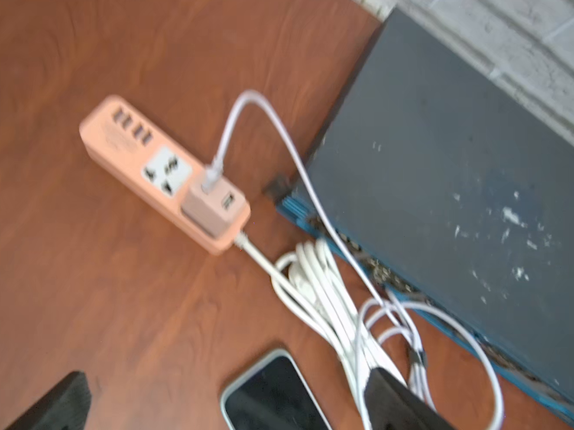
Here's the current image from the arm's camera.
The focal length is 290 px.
| the spot at (503, 250) camera distance | 14 inches |
| the spot at (558, 359) camera depth | 14 inches |
| depth difference (the spot at (190, 145) farther than the spot at (69, 423)) | 8 inches |
| camera-nearest of the spot at (273, 246) and the spot at (472, 39) | the spot at (273, 246) |
| true distance the spot at (273, 246) to the spot at (503, 250) | 9 inches |
| the spot at (0, 71) observed depth | 9 inches |
| the spot at (190, 145)–the spot at (69, 423) distance | 10 inches |
| distance the spot at (558, 359) to the spot at (0, 71) | 23 inches |
